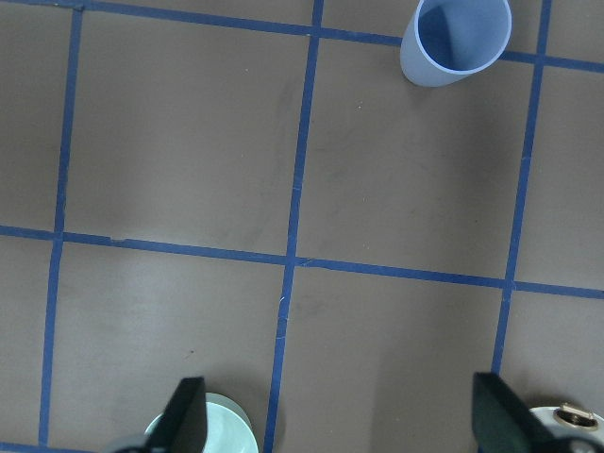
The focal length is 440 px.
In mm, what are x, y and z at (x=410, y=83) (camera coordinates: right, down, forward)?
(110, -149, 453)

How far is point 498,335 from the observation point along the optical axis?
18.77 inches

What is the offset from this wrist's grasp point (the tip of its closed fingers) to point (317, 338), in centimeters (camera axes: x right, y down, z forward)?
(0.3, 6.2, 31.4)

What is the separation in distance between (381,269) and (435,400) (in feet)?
0.522

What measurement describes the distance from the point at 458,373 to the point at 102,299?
15.47 inches

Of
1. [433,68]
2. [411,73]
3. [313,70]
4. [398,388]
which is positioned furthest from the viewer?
[398,388]

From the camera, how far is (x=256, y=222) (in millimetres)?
463

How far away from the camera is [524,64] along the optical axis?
0.454 meters

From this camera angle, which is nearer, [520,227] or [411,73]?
[411,73]

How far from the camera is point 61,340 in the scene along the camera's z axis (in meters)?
0.468

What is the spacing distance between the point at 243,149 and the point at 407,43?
187 millimetres

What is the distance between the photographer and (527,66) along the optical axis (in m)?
0.454

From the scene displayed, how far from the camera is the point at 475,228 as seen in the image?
46.7cm

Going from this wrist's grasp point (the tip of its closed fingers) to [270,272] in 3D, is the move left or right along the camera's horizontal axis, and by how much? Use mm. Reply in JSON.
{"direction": "left", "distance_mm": 47}

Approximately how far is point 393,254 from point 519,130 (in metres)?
0.185

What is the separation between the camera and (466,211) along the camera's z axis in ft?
1.525

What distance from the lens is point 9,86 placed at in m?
0.447

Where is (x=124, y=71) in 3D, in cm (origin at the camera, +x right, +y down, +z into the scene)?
(-18.3, -16.0, 44.7)

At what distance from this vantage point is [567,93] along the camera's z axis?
457 millimetres

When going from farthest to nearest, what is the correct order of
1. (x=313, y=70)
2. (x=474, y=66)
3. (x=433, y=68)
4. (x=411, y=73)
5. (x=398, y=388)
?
(x=398, y=388), (x=313, y=70), (x=411, y=73), (x=474, y=66), (x=433, y=68)

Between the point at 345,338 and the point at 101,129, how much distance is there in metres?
0.338

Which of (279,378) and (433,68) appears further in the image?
(279,378)

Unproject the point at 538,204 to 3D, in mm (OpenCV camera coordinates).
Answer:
(250, -25, 465)

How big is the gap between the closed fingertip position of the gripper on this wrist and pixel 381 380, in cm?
34.5

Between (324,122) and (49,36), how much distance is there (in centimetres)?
29.3

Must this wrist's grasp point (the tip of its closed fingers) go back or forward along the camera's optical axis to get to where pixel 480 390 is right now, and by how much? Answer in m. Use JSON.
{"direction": "back", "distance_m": 0.022}
